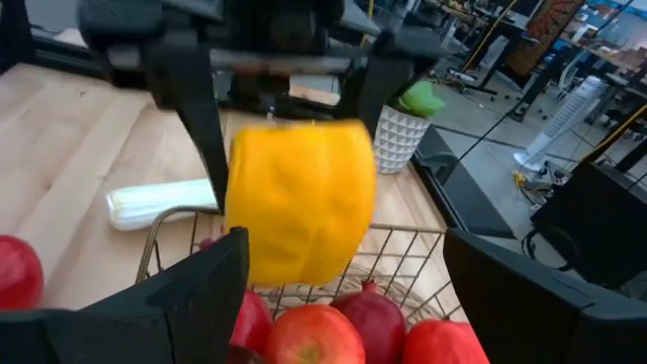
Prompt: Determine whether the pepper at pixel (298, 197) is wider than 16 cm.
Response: No.

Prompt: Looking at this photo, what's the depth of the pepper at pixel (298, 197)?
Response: ~13.0 cm.

